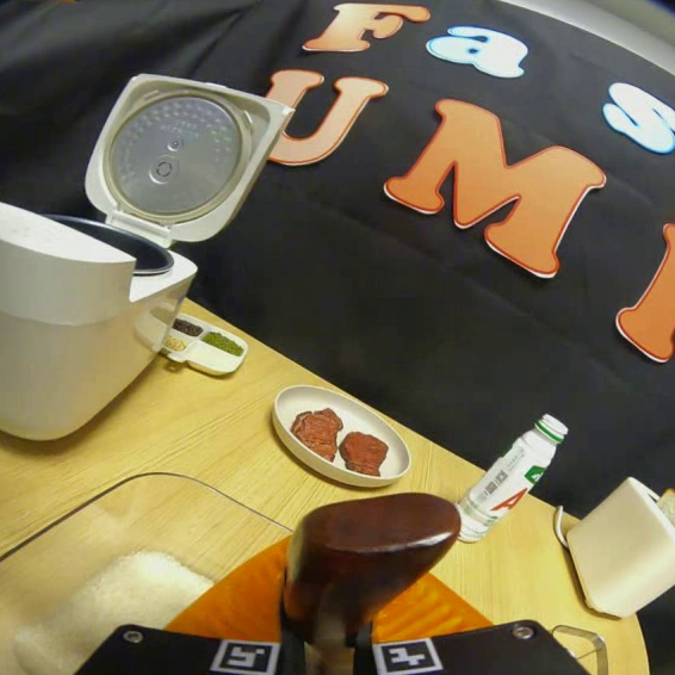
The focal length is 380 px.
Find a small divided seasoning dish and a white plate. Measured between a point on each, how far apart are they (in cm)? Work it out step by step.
Small divided seasoning dish: pixel (202, 344), depth ≈ 61.2 cm
White plate: pixel (302, 397), depth ≈ 58.9 cm
Offset across the image ≈ 19.4 cm
Depth offset = 61.2 - 58.9 = 2.3 cm
Straight-line distance = √(offset across the image² + depth offset²) = √(19.4² + 2.3²) = 19.5 cm
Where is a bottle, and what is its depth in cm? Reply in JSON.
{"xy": [493, 496], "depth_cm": 40.3}
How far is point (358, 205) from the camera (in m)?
0.697
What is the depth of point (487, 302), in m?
0.674
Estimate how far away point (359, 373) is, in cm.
80.9
